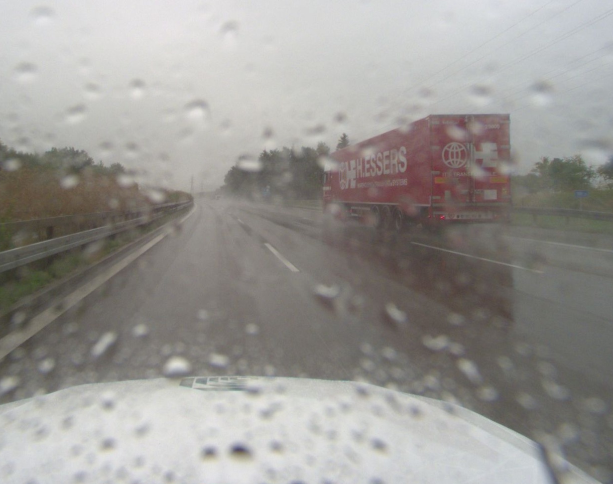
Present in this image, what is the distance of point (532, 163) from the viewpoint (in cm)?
1573

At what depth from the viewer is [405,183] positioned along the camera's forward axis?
618 inches

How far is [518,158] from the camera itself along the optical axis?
1584 cm

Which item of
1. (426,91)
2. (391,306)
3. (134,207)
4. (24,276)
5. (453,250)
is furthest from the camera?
(134,207)

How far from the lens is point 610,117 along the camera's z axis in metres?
15.0

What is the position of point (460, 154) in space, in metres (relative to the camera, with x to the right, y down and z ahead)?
(4.44, -2.66, 15.53)

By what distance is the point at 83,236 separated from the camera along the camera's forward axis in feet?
36.4

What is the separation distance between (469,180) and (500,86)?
2.85m

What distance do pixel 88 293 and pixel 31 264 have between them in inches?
64.0

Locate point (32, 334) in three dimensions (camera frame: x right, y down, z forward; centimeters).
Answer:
(-314, 106, 515)

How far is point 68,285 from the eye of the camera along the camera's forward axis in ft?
25.7

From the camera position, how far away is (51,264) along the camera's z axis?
931 cm

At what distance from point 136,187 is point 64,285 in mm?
16830

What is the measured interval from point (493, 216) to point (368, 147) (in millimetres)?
7910

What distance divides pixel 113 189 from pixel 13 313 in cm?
1348

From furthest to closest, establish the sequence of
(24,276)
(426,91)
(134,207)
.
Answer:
1. (134,207)
2. (426,91)
3. (24,276)

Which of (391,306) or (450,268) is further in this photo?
(450,268)

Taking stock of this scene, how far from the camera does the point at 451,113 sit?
602 inches

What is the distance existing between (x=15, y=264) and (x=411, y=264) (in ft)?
38.0

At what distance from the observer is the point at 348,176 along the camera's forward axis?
26.2 metres

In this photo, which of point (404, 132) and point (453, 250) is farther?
point (404, 132)

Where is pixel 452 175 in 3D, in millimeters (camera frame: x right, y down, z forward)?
(4197, -2037, 15461)

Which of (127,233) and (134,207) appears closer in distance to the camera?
(127,233)
